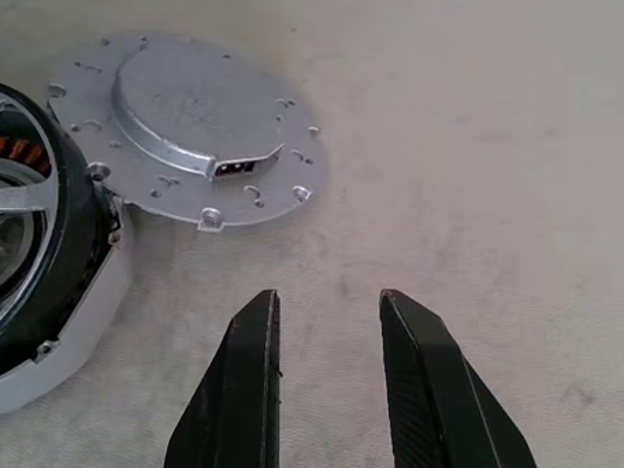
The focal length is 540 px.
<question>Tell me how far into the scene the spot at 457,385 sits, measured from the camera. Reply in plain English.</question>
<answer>Measured from the camera, the spot at 457,385 is 7 cm away.</answer>
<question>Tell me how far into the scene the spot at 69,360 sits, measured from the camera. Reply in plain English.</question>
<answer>Measured from the camera, the spot at 69,360 is 14 cm away.</answer>
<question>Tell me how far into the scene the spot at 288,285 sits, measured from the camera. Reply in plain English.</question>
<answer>Measured from the camera, the spot at 288,285 is 18 cm away.</answer>
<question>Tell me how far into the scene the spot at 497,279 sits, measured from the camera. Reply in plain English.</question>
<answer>Measured from the camera, the spot at 497,279 is 19 cm away.</answer>
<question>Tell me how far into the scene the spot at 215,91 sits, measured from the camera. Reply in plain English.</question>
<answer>Measured from the camera, the spot at 215,91 is 18 cm away.</answer>
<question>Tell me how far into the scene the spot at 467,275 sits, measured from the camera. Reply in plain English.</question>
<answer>Measured from the camera, the spot at 467,275 is 19 cm away.</answer>
